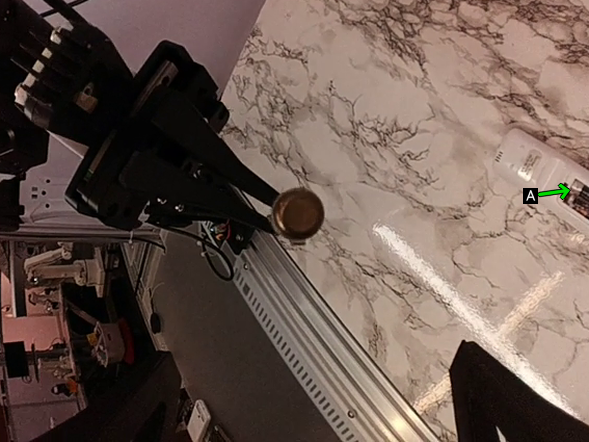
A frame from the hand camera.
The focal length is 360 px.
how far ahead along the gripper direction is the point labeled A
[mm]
~147 mm
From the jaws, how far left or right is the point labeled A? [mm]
204 mm to the right
